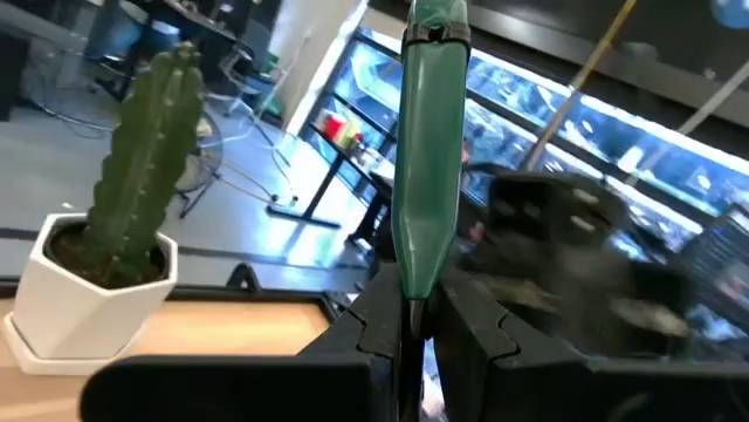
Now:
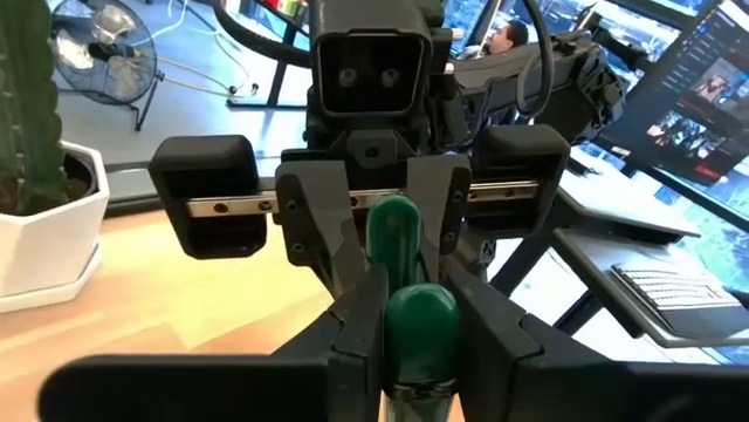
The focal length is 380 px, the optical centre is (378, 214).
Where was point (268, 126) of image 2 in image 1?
[298, 236]
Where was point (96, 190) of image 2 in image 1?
[166, 276]
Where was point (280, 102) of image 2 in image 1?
[313, 217]
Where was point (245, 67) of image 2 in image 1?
[290, 180]
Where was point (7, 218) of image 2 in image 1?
[95, 288]
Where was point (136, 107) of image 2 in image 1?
[188, 197]
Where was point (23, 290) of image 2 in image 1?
[67, 356]
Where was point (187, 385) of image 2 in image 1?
on the gripper
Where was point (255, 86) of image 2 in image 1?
[295, 198]
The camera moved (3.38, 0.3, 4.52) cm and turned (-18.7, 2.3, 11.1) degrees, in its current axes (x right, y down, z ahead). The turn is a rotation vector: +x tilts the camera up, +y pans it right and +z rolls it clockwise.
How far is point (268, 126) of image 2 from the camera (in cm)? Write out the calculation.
Same point in image 1: (298, 236)
Lens distortion: small
With the camera's turn undone = (298, 236) rotated by (18.7, -2.3, -11.1) degrees = (273, 127)
Shift in x = 273 − 268 = 5 px, too small to triangulate
Depth ≈ 286.9 cm
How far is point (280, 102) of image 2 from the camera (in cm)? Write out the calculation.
Same point in image 1: (313, 217)
Lens distortion: small
With the camera's turn undone = (313, 217) rotated by (18.7, -2.3, -11.1) degrees = (283, 104)
Shift in x = 283 − 280 = 3 px, too small to triangulate
Depth ≈ 319.5 cm
